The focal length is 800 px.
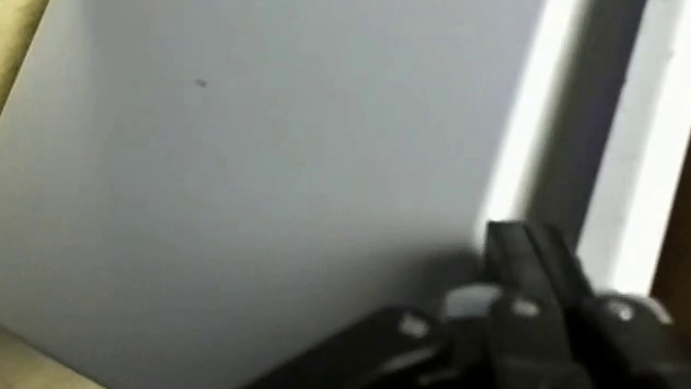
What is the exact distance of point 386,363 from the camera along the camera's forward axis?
0.117 m

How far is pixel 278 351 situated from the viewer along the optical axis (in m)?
0.194

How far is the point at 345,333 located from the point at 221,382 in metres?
0.086

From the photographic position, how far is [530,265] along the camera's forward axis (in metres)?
0.147

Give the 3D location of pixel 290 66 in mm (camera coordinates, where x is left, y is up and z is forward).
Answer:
(15, 36, 224)

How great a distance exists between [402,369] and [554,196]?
0.268 feet

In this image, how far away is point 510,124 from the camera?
18.1 centimetres

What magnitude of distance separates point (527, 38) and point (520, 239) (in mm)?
53

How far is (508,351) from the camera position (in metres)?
0.115

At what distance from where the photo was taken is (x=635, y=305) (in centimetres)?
13.0

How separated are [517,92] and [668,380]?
93 mm

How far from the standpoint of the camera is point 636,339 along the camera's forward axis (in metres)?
0.118

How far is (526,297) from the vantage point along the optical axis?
13.4cm

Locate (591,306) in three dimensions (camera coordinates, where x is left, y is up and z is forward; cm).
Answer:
(-4.0, -1.8, 12.9)

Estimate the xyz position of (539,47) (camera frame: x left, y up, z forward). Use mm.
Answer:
(-45, 34, 183)

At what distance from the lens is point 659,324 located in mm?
124
